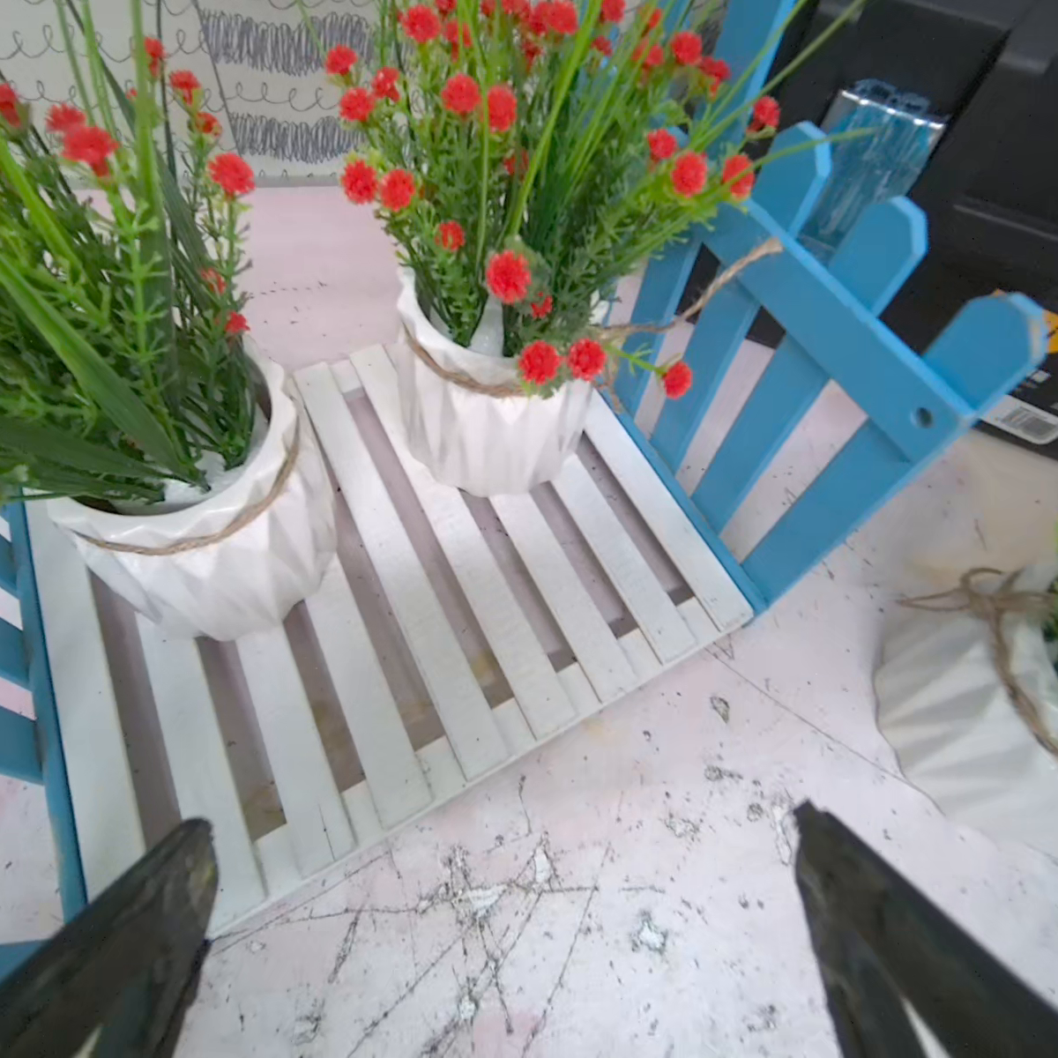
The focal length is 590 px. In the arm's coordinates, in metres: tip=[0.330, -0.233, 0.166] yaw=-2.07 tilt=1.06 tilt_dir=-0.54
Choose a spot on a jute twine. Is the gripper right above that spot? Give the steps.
Jute twine: at (991, 604)
Going straight down, the gripper lands at: (475, 900)
Gap right in the picture ≈ 0.185 m
Gap up in the picture ≈ 0.085 m
Picture right, in the arm's axes = (cos(yaw), sin(yaw)) = (cos(-2.07), sin(-2.07)) = (-0.479, -0.878)
Picture up, in the arm's axes = (-sin(yaw), cos(yaw)) = (0.878, -0.479)
Move = gap right × picture right + gap up × picture up = 0.185 × (-0.479, -0.878) + 0.085 × (0.878, -0.479) = (-0.014, -0.203) m
Goal = tip + move = (0.330, -0.233) + (-0.014, -0.203) = (0.316, -0.436) m
Length of the move = √((-0.014)² + (-0.203)²) = 0.203 m
Lined up (within 0.02 m)? 0.203 ≥ 0.02, so no
